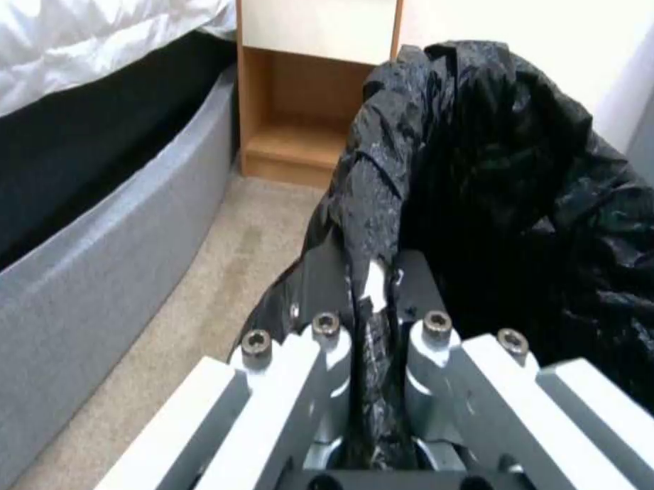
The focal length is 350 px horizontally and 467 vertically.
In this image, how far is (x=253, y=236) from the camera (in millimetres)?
825

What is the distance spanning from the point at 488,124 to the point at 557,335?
0.413 feet

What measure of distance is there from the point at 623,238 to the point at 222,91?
0.902m

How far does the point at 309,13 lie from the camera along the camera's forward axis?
0.814 metres

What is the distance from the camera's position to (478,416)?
7.3 cm

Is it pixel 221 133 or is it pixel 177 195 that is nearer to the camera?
pixel 177 195

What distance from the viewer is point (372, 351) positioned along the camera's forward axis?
0.306ft

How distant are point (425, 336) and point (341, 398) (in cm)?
2.4

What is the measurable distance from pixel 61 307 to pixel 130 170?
0.670ft

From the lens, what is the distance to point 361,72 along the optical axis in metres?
1.138

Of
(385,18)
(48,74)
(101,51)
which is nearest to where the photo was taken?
(48,74)

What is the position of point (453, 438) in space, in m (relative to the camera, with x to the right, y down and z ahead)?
(0.032, 0.036, 0.086)

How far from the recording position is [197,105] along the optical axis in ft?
2.645

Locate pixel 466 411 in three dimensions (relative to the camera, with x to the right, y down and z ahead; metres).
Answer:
(0.031, 0.028, 0.077)

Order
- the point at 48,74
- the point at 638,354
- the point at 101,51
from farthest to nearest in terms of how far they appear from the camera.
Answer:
the point at 101,51 → the point at 48,74 → the point at 638,354

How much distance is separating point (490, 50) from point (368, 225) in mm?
103

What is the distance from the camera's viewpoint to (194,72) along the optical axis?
0.778 m

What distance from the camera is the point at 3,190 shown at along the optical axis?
38.6 centimetres

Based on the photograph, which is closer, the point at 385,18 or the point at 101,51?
the point at 101,51

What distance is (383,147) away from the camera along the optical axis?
13.1 centimetres

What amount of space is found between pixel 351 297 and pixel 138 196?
0.559m

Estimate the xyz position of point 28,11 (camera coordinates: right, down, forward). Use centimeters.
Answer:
(-30.2, -17.7, 34.6)

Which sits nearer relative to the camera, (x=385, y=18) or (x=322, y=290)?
(x=322, y=290)
